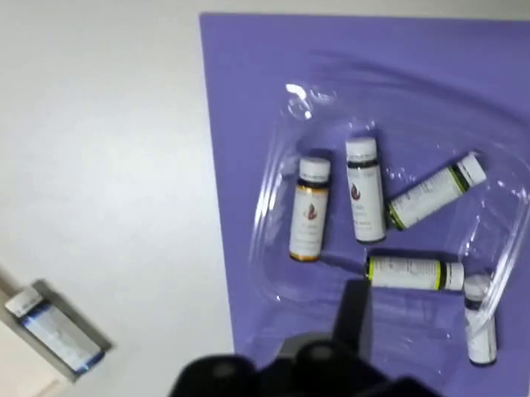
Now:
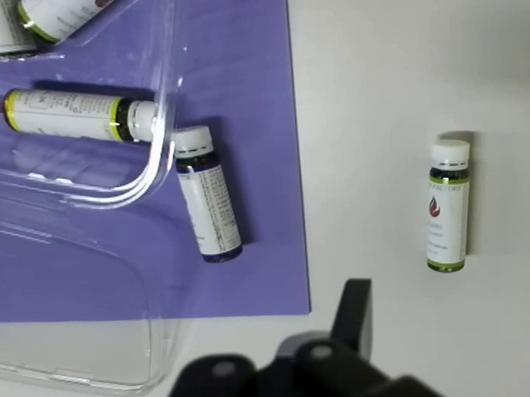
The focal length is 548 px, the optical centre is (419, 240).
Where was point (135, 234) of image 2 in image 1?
[418, 346]
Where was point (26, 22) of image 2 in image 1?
[395, 220]
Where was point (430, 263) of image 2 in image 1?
out of view
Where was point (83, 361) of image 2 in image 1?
out of view
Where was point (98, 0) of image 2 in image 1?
[442, 206]
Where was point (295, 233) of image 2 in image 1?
[528, 343]
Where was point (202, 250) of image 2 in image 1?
[474, 358]
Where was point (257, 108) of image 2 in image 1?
[518, 262]
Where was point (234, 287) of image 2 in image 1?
[479, 380]
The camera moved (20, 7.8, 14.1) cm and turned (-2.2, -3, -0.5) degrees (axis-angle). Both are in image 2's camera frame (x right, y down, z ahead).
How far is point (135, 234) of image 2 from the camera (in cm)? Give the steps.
Same point in image 1: (418, 346)
Lens distortion: small
Corrected for the turn = (418, 346) rotated by (2.2, 3, 0.5) degrees = (446, 325)
Disparity in x = 446 − 135 = 311 px
Pixels from centre = 446 − 419 = 27 px
Depth = (focal length × move right − pixels from centre × move ahead) / disparity = (548 × 20 − 27 × 14.1) / 311 = (10960 − 380.7) / 311 = 10579.3 / 311 = 34.0 cm
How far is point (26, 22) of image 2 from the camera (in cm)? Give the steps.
Same point in image 1: (395, 220)
Lens distortion: small
Corrected for the turn = (395, 220) rotated by (2.2, 3, 0.5) degrees = (424, 199)
Disparity in x = 424 − 26 = 398 px
Pixels from centre = 424 − 419 = 5 px
Depth = (focal length × move right − pixels from centre × move ahead) / disparity = (548 × 20 − 5 × 14.1) / 398 = (10960 − 70.5) / 398 = 10889.5 / 398 = 27.4 cm
